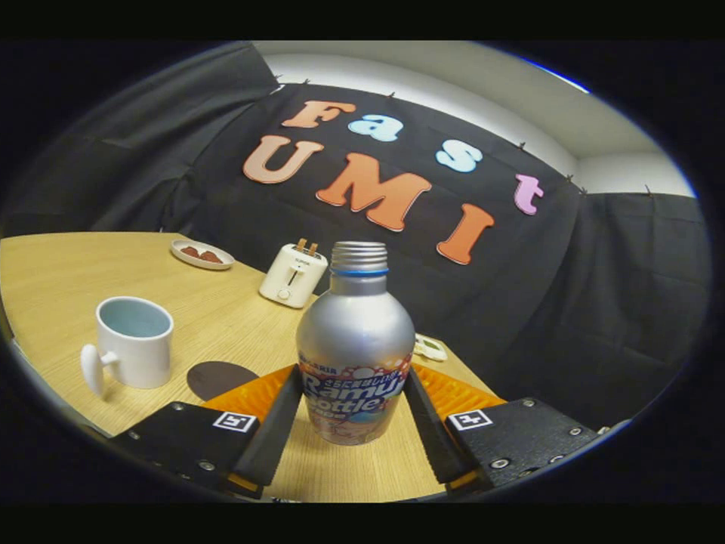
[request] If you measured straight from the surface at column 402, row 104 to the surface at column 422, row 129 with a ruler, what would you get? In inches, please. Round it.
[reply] ~8 in
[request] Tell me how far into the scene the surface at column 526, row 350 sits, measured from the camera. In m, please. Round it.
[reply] ~0.82 m
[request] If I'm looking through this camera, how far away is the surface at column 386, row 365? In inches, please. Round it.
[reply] ~4 in
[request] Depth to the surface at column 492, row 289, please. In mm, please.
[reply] ~865 mm
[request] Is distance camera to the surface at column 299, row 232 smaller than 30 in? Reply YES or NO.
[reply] NO
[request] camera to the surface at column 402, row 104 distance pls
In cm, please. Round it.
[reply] ~86 cm
